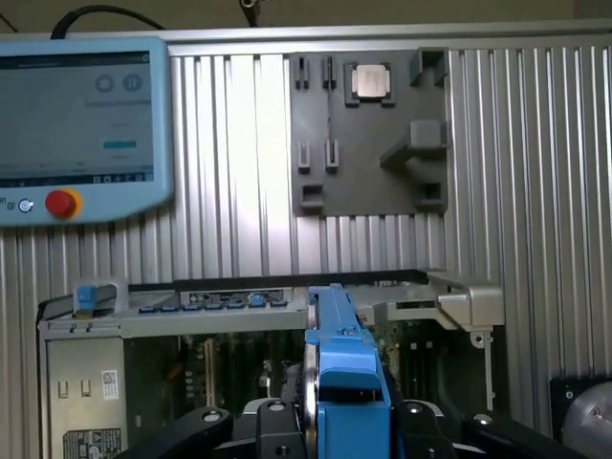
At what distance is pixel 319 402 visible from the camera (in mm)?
101

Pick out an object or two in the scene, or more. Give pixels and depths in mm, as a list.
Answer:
- pendant screen (76, 115): 459 mm

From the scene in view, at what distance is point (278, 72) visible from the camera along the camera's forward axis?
1.637 feet

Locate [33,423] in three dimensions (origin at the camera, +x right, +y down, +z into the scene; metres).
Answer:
(-0.362, 0.253, 0.497)

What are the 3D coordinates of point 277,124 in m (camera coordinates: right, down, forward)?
(-0.036, -0.144, 0.498)

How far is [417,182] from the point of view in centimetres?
49.6

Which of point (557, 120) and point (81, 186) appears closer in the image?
point (81, 186)

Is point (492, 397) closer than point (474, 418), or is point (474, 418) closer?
point (474, 418)

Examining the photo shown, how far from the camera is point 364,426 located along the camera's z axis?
0.097 metres

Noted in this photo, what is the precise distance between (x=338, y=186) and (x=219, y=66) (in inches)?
8.87

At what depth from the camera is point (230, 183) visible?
49.9cm

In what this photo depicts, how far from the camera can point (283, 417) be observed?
94 millimetres

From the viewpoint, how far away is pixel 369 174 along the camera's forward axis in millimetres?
496

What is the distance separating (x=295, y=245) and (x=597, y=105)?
1.507 ft

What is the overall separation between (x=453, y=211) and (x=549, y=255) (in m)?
0.146

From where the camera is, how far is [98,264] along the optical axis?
0.487 m

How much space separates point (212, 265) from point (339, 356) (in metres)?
0.409

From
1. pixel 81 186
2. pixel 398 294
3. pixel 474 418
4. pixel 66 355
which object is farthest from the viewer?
pixel 81 186
